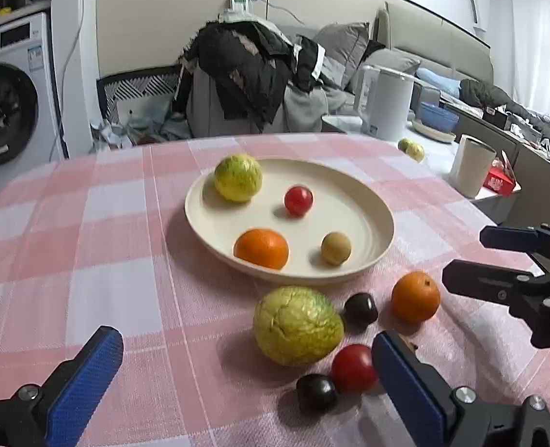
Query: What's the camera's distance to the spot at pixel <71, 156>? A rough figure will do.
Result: ~44 in.
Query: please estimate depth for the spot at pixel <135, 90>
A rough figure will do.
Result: ~59 in.
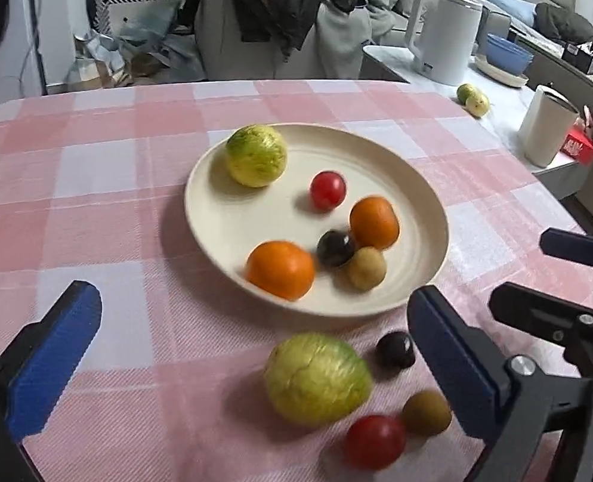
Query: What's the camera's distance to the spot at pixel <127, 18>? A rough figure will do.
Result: ~53 in.
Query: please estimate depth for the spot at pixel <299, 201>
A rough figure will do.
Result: ~12 in.
